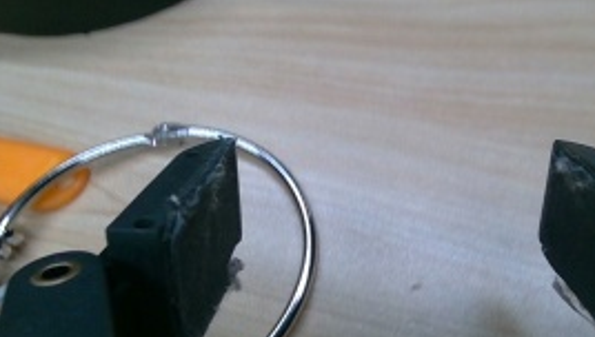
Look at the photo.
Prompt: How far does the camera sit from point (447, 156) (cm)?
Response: 14.2 centimetres.

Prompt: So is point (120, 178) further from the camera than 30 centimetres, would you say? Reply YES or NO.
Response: NO.

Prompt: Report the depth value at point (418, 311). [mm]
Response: 118 millimetres.

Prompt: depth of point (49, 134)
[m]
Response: 0.172 metres.

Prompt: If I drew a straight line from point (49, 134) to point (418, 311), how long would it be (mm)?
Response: 134 millimetres.

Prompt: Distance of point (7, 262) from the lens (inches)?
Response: 5.7 inches.

